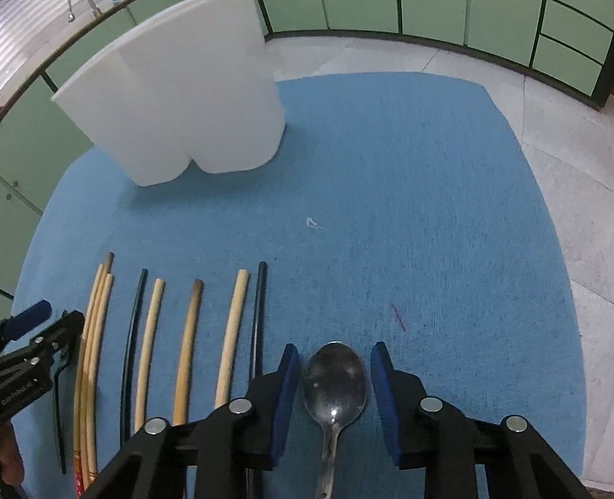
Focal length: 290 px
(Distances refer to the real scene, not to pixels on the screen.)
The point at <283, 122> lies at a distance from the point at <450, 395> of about 0.204 metres.
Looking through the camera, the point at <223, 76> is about 0.129 metres away.
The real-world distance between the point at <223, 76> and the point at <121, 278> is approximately 0.156 metres.
